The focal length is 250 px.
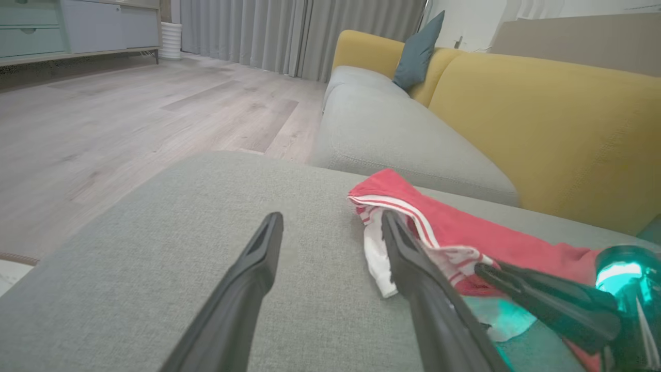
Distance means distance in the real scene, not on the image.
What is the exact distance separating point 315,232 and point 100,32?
8.210 ft

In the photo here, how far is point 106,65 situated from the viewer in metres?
2.03

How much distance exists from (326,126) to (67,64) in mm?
2445

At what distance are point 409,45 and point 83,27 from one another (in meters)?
2.26

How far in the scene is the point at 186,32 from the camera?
3180 mm

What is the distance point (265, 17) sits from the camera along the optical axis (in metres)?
3.09

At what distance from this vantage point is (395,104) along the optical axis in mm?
1117

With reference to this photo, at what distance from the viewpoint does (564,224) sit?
460 millimetres

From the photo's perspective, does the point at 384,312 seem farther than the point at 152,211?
No

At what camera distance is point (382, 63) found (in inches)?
99.48

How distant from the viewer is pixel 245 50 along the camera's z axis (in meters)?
3.29

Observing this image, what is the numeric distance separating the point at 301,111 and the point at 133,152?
125.7 centimetres

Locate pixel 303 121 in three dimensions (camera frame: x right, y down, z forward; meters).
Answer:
(-0.204, -0.561, 1.850)

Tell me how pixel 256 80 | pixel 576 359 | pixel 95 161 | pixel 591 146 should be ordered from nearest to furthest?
1. pixel 576 359
2. pixel 591 146
3. pixel 95 161
4. pixel 256 80

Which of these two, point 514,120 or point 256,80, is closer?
point 514,120

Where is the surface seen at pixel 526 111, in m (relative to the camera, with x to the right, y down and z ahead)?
(0.607, -0.267, 0.767)

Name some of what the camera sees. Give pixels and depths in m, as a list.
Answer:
- teal pillow [418,51]: 1.672 m

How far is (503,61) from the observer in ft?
3.22
